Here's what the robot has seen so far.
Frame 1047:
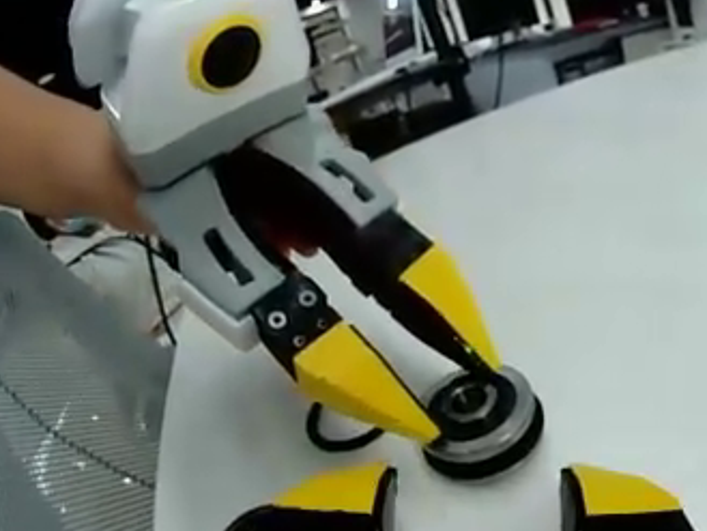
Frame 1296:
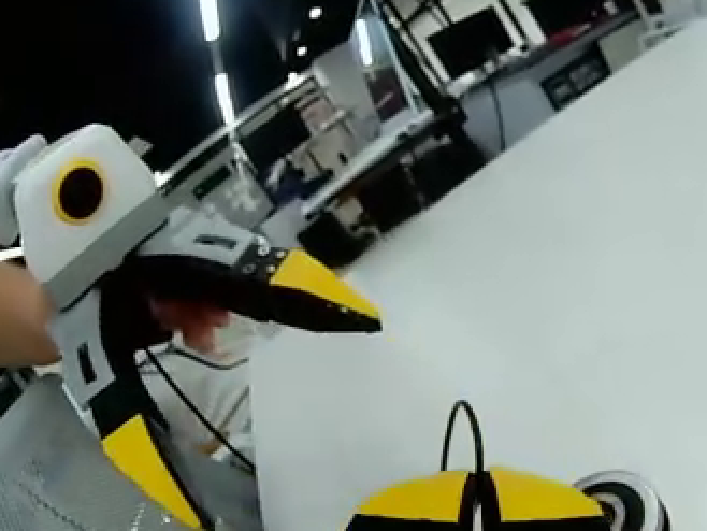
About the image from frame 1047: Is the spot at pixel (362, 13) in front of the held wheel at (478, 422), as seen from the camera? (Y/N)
N.

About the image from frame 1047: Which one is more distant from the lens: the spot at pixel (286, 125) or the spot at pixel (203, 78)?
I think the spot at pixel (286, 125).

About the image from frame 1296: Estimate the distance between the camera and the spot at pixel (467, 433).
Estimated at 22.3 cm.

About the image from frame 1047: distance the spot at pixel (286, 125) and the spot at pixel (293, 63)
Somewhere around 3.4 cm.

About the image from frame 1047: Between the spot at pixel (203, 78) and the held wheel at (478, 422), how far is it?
Around 13.6 cm.

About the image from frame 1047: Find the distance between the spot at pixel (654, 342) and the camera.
Approximately 14.7 cm.

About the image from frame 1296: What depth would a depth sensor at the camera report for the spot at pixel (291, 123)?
It's about 362.1 cm away.

